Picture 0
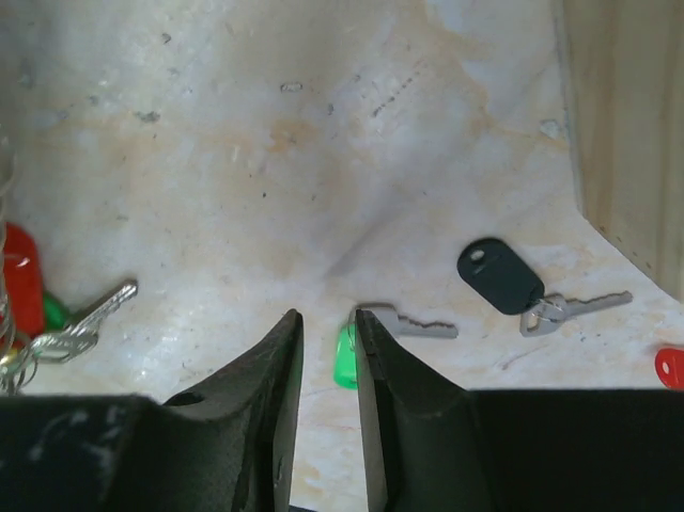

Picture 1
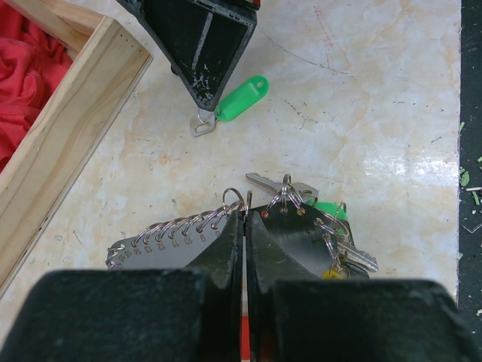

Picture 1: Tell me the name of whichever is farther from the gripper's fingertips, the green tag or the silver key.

The green tag.

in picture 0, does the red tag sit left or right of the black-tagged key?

Left.

